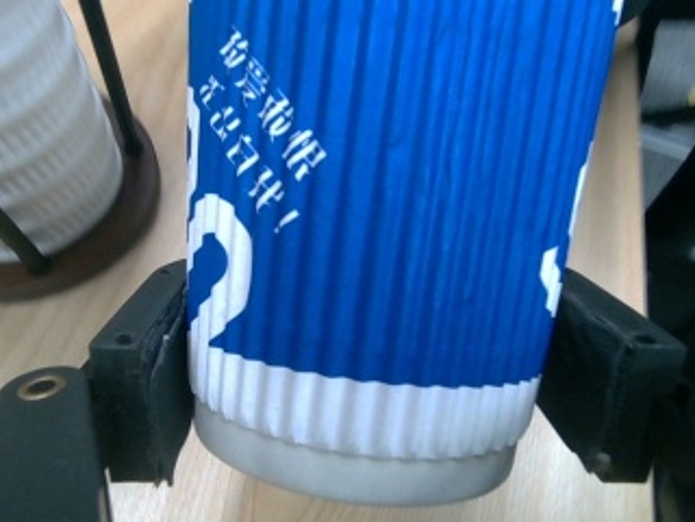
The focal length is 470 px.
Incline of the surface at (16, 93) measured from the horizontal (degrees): 87 degrees
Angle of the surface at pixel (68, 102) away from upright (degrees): 0 degrees
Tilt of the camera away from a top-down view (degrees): 30 degrees
